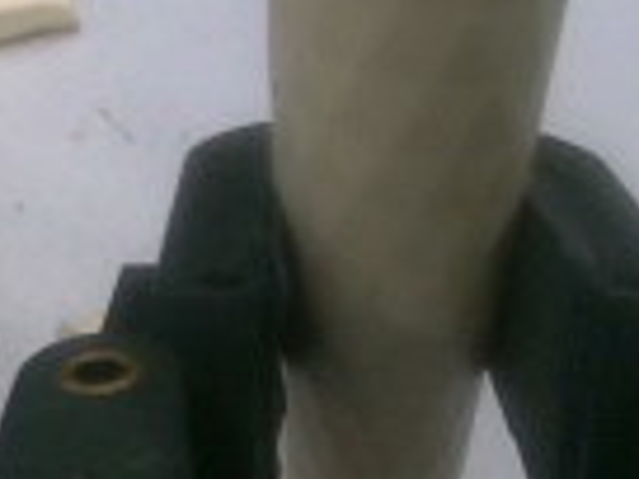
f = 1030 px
- pixel 556,227 z distance from camera: 8 centimeters
- estimated depth of pixel 166,471: 6 centimeters
- pixel 613,382–pixel 350,373 distance: 3 centimeters
- camera proximity pixel 350,373 vs pixel 21,162: pixel 350,373
- line length pixel 331,157 to pixel 21,162: 28 centimeters
- pixel 331,157 depth value: 8 centimeters
